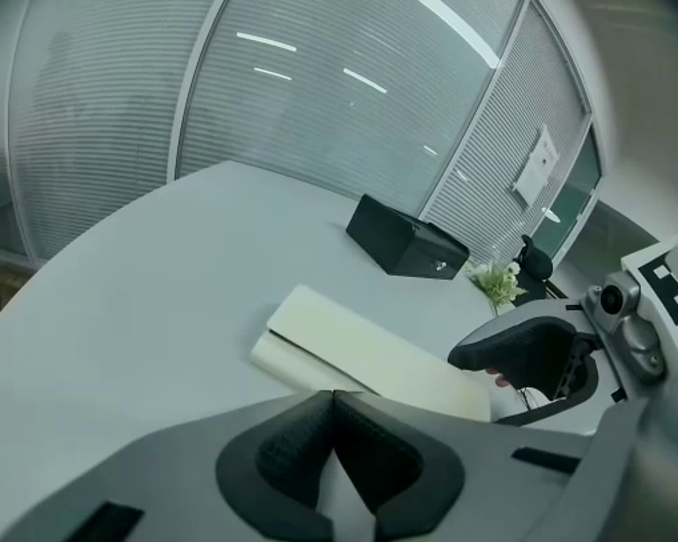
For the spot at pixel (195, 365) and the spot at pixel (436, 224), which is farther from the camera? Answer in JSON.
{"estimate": "spot at pixel (436, 224)"}
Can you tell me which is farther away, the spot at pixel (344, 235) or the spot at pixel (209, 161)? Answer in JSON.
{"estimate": "spot at pixel (209, 161)"}
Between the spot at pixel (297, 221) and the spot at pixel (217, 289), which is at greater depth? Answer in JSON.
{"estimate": "spot at pixel (297, 221)"}
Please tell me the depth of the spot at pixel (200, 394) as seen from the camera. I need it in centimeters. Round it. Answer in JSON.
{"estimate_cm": 8}
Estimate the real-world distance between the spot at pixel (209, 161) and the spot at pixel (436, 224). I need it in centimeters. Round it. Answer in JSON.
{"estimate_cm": 113}
